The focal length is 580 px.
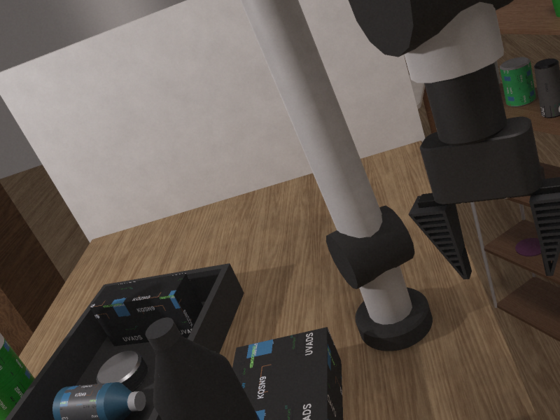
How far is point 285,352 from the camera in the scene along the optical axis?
83.7cm

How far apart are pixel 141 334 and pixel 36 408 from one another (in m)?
0.216

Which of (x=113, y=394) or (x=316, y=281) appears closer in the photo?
(x=113, y=394)

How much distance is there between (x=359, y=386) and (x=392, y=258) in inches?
7.59

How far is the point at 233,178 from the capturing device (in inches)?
60.00

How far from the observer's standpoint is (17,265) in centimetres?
191.1

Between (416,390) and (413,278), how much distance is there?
0.248 meters

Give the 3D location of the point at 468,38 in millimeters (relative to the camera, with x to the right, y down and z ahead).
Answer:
(127, -115, 388)

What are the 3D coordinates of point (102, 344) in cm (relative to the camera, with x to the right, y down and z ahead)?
(-35.6, 26.9, 115.6)

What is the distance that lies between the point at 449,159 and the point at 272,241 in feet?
2.772

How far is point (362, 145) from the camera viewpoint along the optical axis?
146.1cm

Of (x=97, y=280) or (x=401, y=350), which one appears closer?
(x=401, y=350)

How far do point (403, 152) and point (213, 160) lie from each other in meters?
0.486

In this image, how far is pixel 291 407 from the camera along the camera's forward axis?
0.743 meters

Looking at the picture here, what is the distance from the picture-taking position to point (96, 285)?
138.7 centimetres

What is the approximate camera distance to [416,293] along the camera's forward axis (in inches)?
35.64

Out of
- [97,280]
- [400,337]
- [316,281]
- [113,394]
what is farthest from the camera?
[97,280]

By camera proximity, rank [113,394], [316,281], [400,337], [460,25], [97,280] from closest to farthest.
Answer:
[460,25] < [400,337] < [113,394] < [316,281] < [97,280]

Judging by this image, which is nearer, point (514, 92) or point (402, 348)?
point (402, 348)

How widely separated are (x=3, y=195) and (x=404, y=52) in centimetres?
185.5

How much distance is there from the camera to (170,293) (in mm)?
1030

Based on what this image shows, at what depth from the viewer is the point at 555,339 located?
1.758 meters

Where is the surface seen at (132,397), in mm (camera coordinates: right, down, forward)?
(-232, 296, 907)
